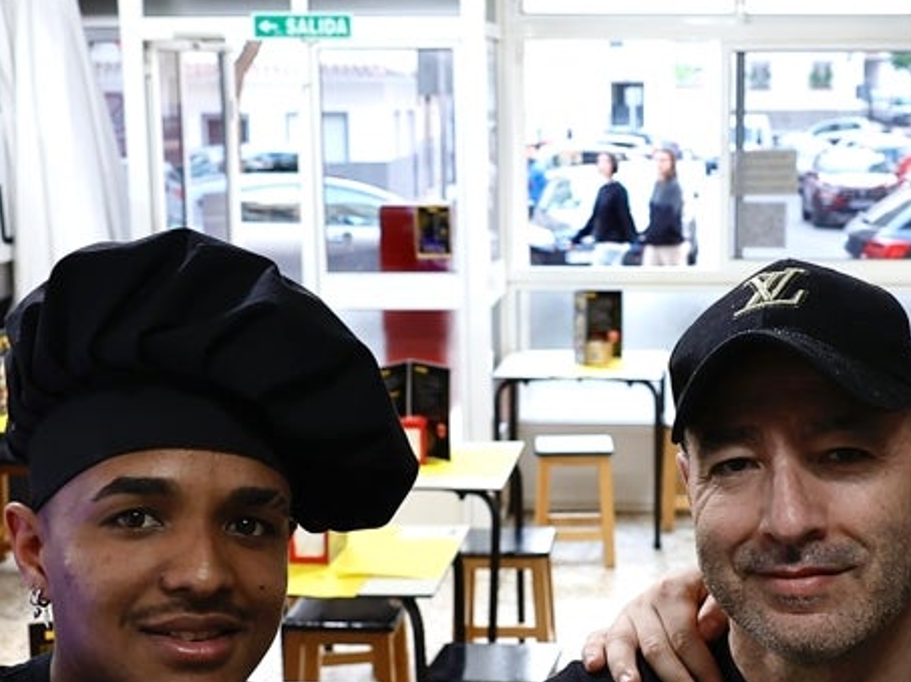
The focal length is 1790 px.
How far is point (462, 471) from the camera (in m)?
6.035
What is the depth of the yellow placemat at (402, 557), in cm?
503.5
